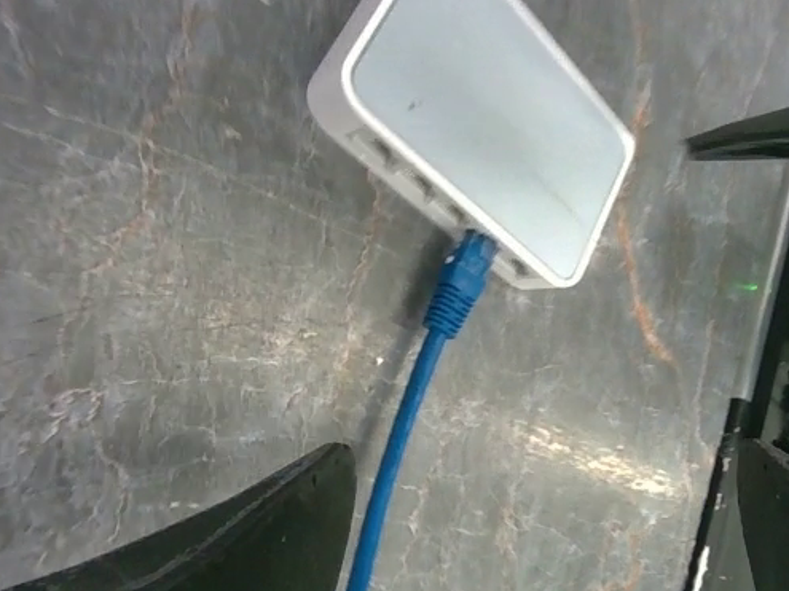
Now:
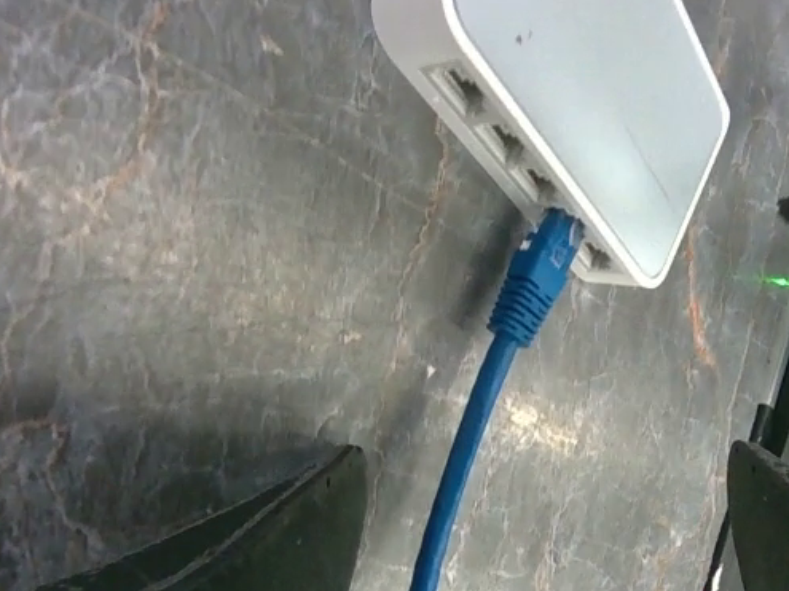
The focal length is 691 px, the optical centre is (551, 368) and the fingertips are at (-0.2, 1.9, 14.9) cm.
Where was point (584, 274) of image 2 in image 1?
[515, 282]
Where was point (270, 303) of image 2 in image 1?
[242, 309]
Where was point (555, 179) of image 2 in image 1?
[458, 206]
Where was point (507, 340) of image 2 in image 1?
[437, 333]
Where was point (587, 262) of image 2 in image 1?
[512, 271]
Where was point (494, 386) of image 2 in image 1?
[428, 370]
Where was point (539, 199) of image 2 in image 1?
[459, 224]
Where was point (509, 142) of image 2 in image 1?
[422, 182]
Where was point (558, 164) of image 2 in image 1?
[460, 195]
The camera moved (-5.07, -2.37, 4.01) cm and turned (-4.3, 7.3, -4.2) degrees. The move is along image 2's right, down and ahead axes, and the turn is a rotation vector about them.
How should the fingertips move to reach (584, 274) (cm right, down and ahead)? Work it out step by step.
Same point in image 1: (515, 282)
Lens distortion: small
Corrected for the turn = (515, 282) rotated by (4.3, -7.3, 4.2) degrees = (433, 221)
Parallax in x = 433 − 584 = -151 px
Pixels from centre = 433 − 551 = -118 px
Depth = (focal length × move right − pixels from centre × move ahead) / parallax = (691 × (-5.07) − (-118) × 4.01) / (-151) = (-3503.37 − (-473.18)) / (-151) = -3030.19 / (-151) = 20.1 cm
Right of the camera = (x − centre x) × depth / focal length = (584 − 551) × 20.1 / 691 = 1.0 cm
Down from the camera = (y − centre y) × depth / focal length = (274 − 368) × 20.1 / 691 = -2.7 cm
From the fingertips = (right, down, depth) − fingertips = (1.0, -2.7, 20.1) − (-0.2, 1.9, 14.9) = (1.2, -4.6, 5.2) cm
Between the fingers? no
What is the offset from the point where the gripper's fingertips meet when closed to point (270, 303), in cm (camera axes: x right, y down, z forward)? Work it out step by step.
Same point in image 1: (242, 309)
Lens distortion: small
Corrected for the turn = (242, 309) rotated by (4.3, -7.3, 4.2) degrees = (133, 223)
Parallax in x = 133 − 270 = -137 px
Pixels from centre = 133 − 551 = -418 px
Depth = (focal length × move right − pixels from centre × move ahead) / parallax = (691 × (-5.07) − (-418) × 4.01) / (-137) = (-3503.37 − (-1676.18)) / (-137) = -1827.19 / (-137) = 13.3 cm
Right of the camera = (x − centre x) × depth / focal length = (270 − 551) × 13.3 / 691 = -5.4 cm
Down from the camera = (y − centre y) × depth / focal length = (303 − 368) × 13.3 / 691 = -1.3 cm
From the fingertips = (right, down, depth) − fingertips = (-5.4, -1.3, 13.3) − (-0.2, 1.9, 14.9) = (-5.2, -3.2, -1.6) cm
Between the fingers? no
